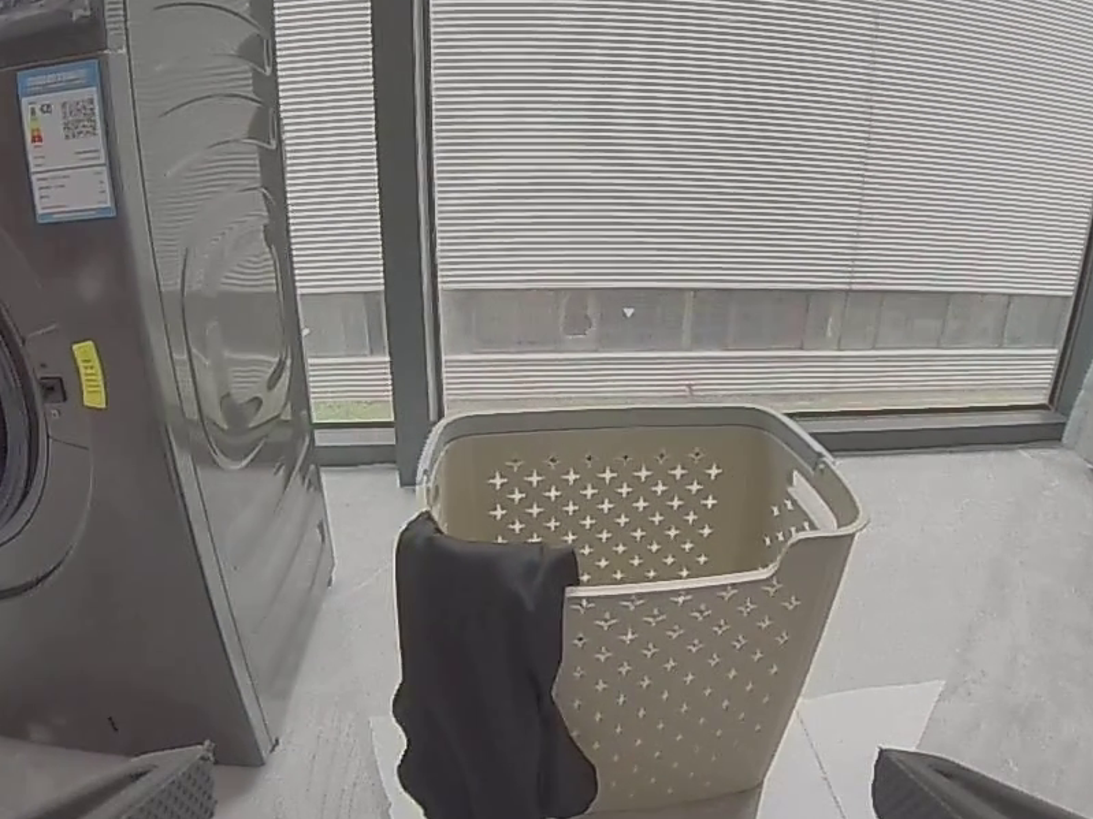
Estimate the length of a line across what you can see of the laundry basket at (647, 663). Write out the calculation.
Physical size: about 41.3 cm
Opposite edges: (636, 406), (654, 805)
Size in the image = sqrt((654 - 636)^2 + (805 - 406)^2) = 399 px
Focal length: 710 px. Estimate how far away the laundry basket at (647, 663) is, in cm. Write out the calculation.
Depth = focal length * physical size / size in the image = 710 * 41.3 / 399 = 73.5 cm
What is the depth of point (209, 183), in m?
0.589
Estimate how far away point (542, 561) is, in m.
0.508
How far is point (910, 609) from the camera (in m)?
0.941
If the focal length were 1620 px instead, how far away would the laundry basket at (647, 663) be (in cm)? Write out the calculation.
Depth = focal length * physical size / size in the image = 1620 * 41.3 / 399 = 167.7 cm
